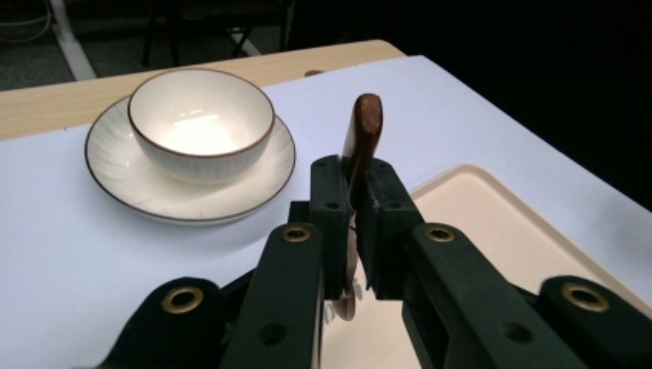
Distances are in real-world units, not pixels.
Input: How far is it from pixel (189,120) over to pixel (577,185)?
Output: 20.9 inches
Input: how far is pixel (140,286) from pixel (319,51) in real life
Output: 19.0 inches
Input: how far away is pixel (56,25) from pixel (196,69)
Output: 63.1 inches
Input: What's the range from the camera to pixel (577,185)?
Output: 19.1 inches
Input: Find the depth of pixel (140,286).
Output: 9.5 inches
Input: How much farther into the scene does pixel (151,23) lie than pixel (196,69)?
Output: 37.6 inches
